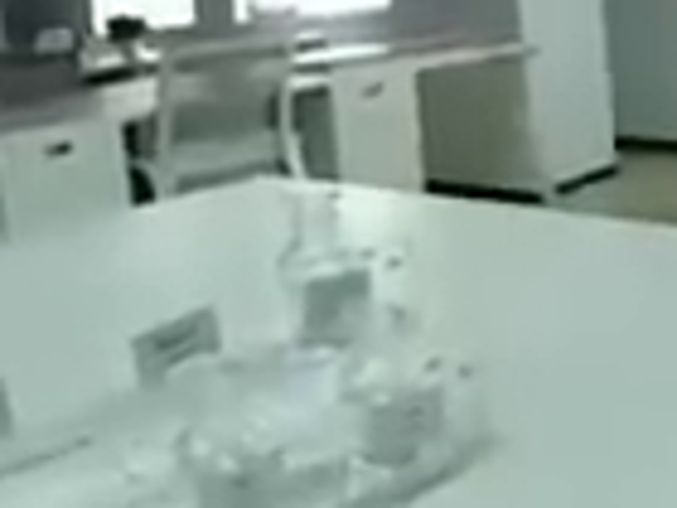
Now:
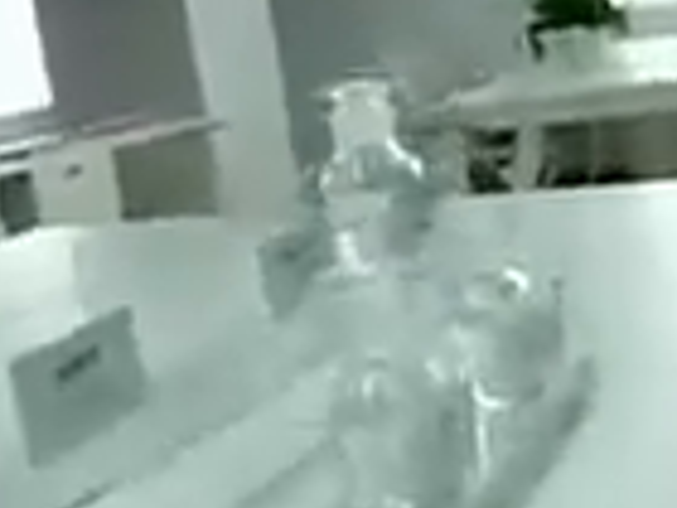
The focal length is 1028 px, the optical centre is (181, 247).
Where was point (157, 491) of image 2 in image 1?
[6, 489]
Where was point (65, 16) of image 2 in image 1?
out of view
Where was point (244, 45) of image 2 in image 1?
out of view
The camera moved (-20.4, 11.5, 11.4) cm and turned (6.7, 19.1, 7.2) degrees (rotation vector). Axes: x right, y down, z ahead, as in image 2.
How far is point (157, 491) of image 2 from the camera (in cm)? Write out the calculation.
In image 1: (6, 489)
Lens distortion: too large to triangulate
Depth ≈ 29.1 cm
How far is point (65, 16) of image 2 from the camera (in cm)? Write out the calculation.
In image 1: out of view, so can't triangulate
Depth ≈ 485.3 cm
